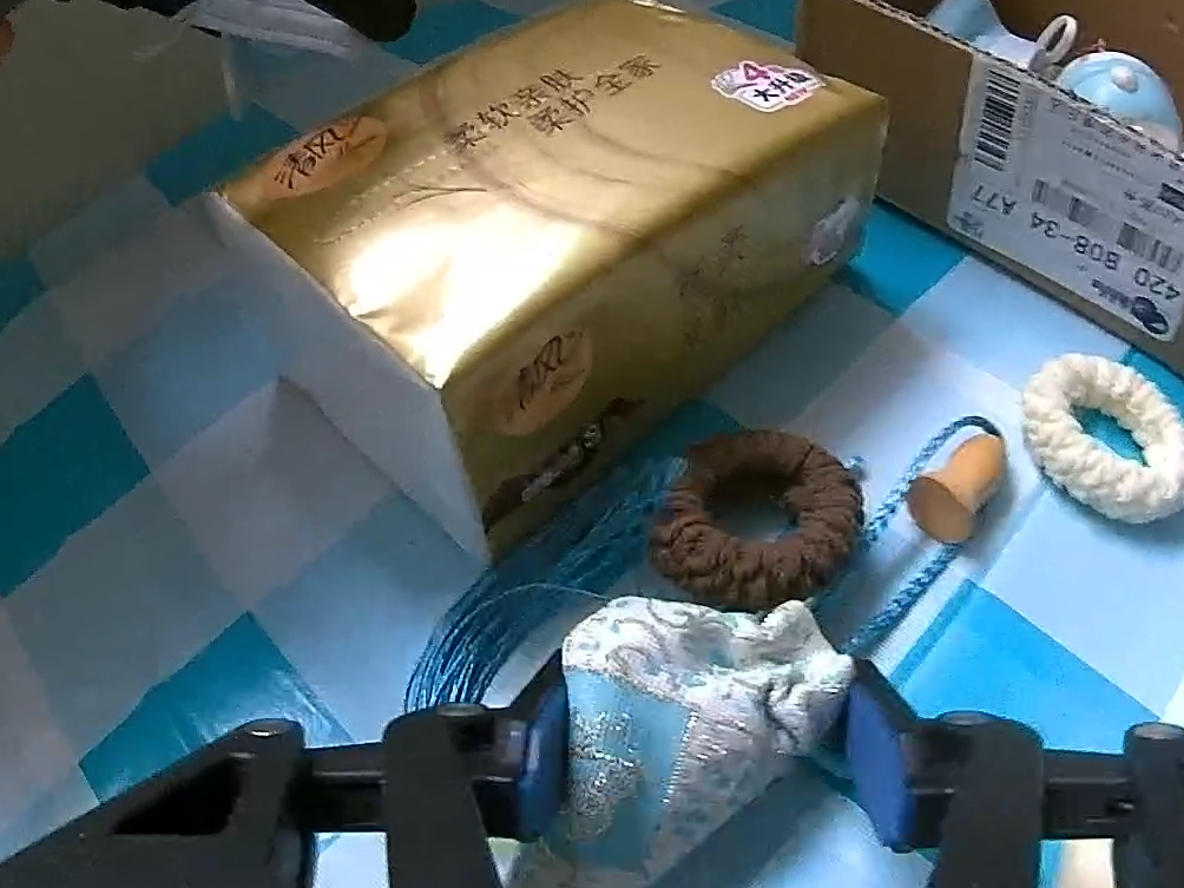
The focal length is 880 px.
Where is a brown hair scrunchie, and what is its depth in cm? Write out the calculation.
Pixel: (730, 571)
Opposite edges: (675, 484), (846, 560)
Size in pixels = sqrt((846 - 675)^2 + (560 - 484)^2) = 187 px
Physical size: about 3.8 cm
Depth = focal length * physical size / size in pixels = 880 * 3.8 / 187 = 17.9 cm
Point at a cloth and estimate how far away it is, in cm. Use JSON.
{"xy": [690, 704], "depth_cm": 12.1}
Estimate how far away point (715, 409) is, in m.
0.214
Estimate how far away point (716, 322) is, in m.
0.198
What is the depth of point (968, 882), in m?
0.063
